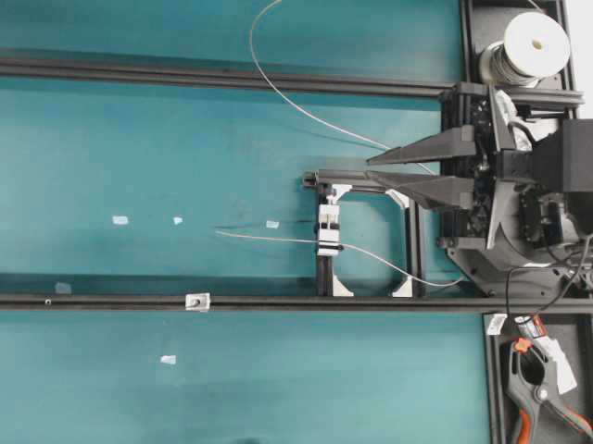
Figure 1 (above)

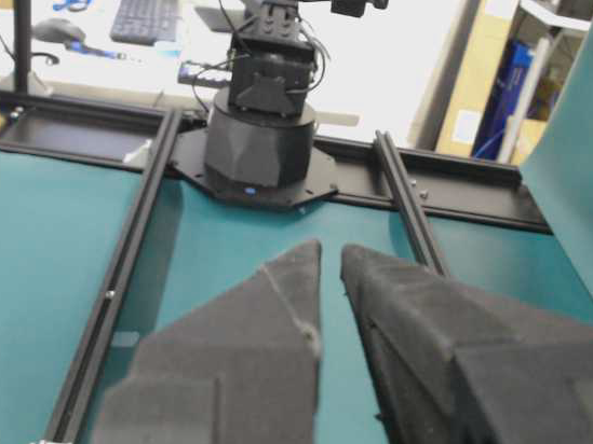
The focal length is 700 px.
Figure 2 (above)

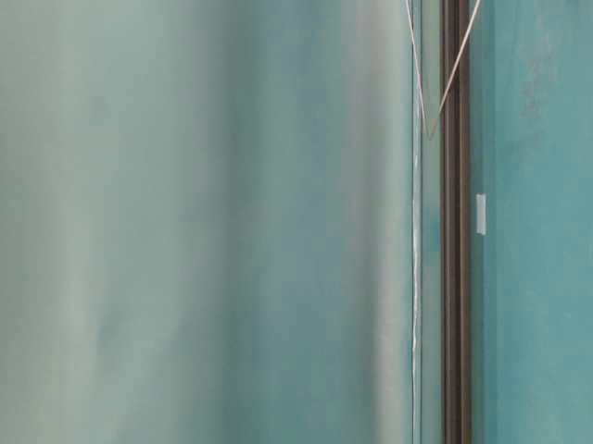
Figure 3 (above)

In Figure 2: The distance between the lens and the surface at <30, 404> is 0.487 m.
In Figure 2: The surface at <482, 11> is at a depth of 2.351 m.
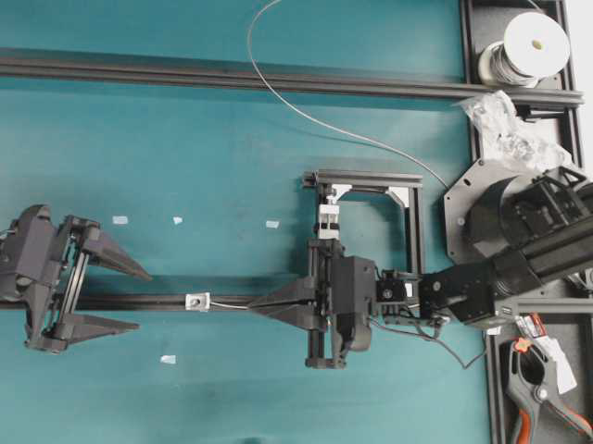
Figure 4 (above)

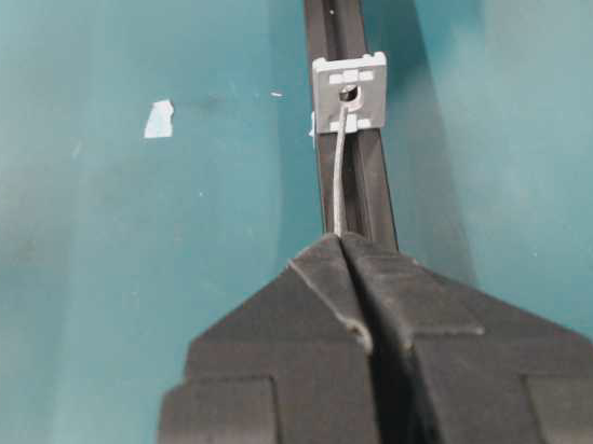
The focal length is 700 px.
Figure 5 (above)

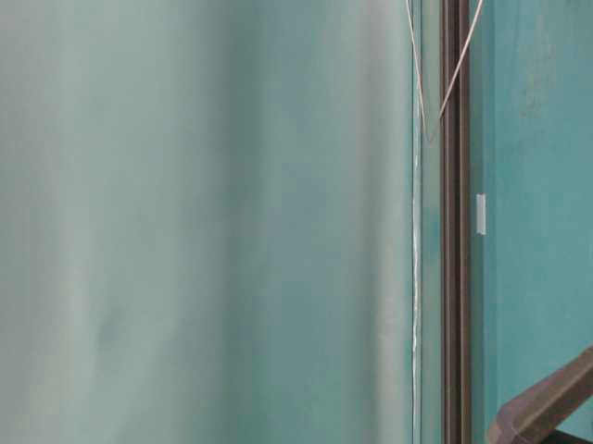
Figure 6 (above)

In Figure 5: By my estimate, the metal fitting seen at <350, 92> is 0.201 m from the camera.
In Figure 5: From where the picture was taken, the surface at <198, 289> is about 0.229 m away.
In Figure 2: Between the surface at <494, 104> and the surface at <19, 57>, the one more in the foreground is the surface at <19, 57>.
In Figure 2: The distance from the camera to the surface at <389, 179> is 0.889 m.
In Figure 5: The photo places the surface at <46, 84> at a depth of 0.287 m.
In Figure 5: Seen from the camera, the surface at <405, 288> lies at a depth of 0.106 m.
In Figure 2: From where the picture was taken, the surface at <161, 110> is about 0.949 m away.
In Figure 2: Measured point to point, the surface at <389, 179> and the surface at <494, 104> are 1.946 m apart.
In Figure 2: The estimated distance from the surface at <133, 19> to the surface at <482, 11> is 1.370 m.
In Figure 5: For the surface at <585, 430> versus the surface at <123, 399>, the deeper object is the surface at <123, 399>.
